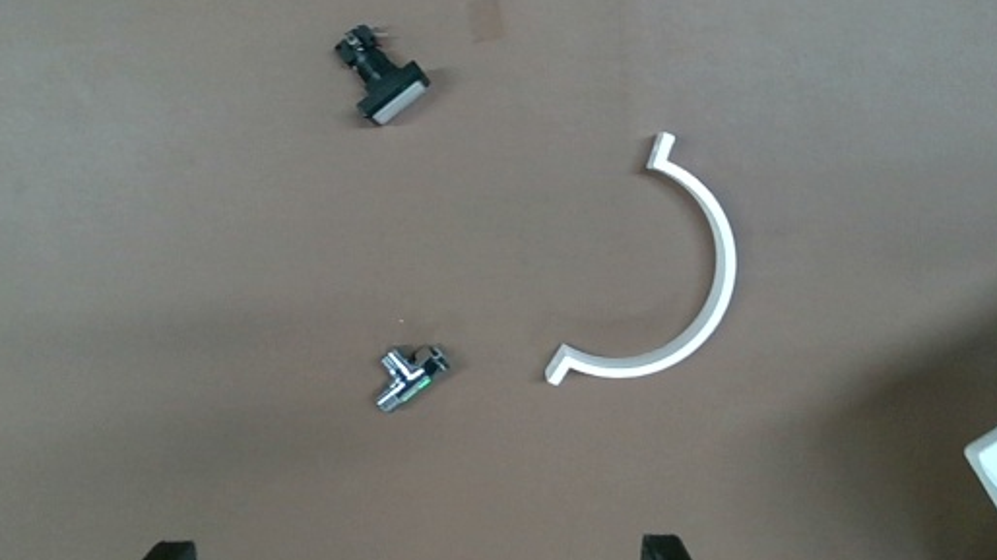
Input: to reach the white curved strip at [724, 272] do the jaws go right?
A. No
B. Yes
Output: B.
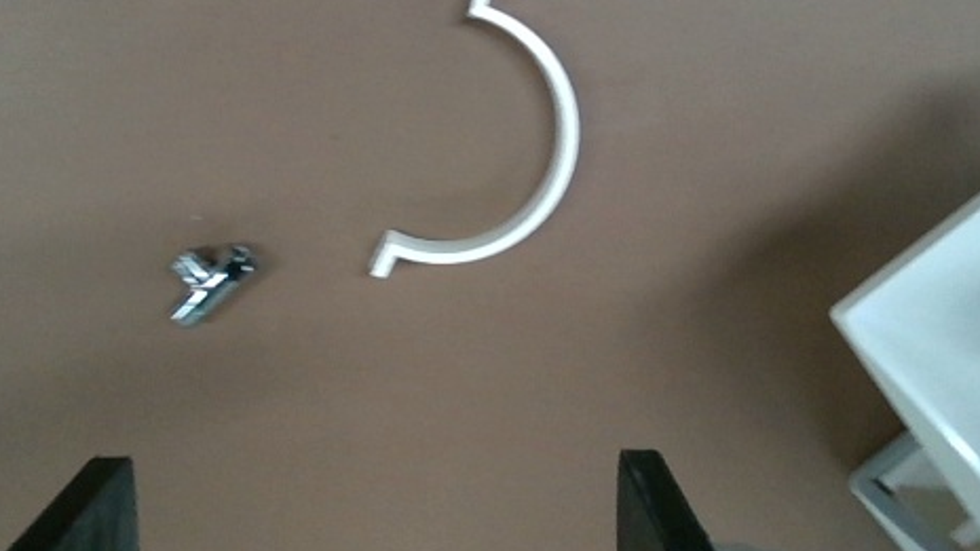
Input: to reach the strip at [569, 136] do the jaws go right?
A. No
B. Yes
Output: B.
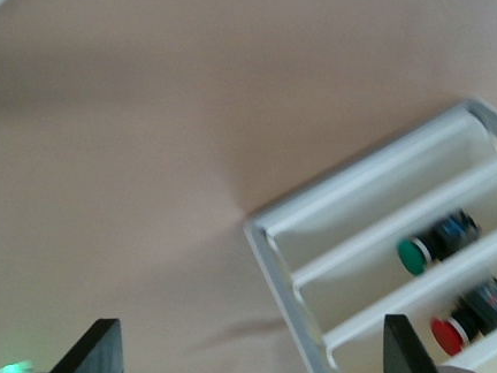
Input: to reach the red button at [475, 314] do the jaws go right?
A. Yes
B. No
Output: A.
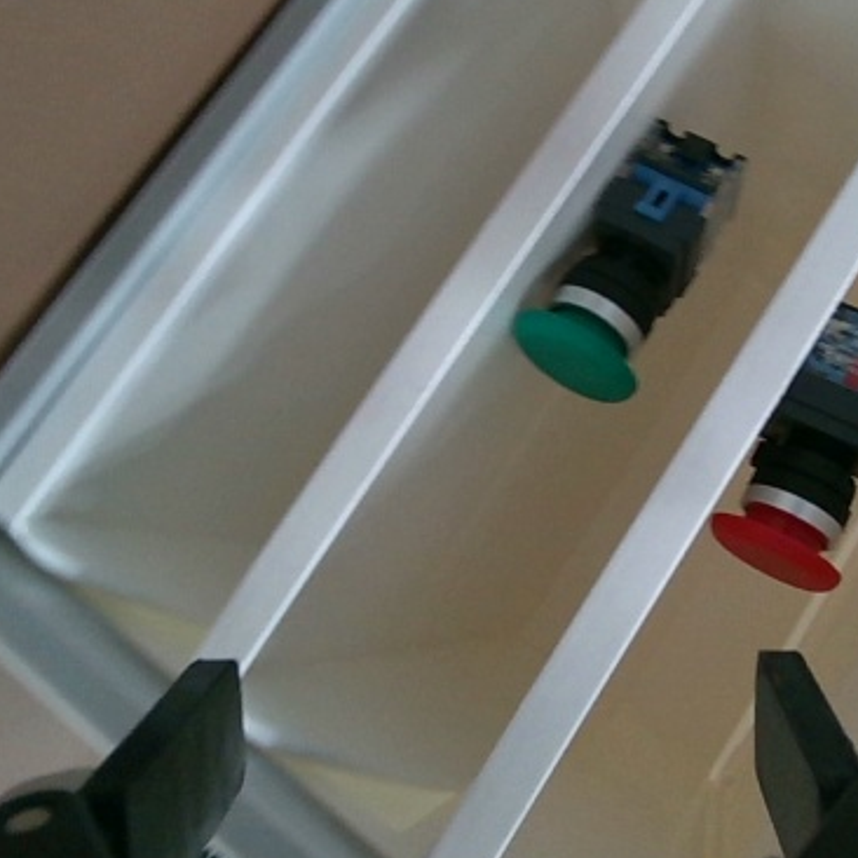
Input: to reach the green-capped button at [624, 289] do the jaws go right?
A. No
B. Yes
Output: B.
